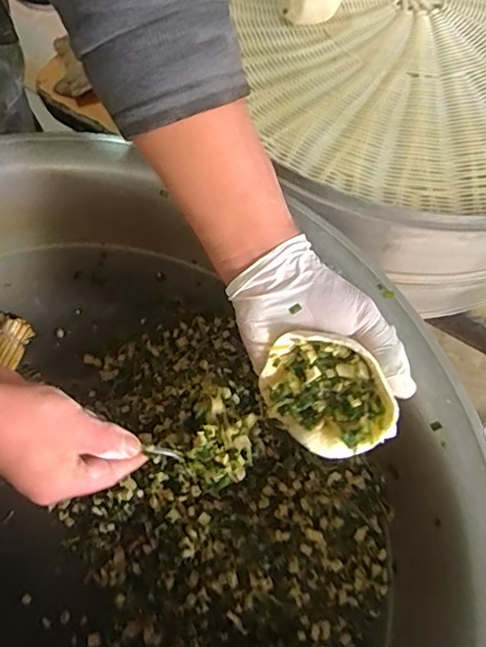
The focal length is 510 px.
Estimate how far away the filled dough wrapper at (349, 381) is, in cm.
36.4
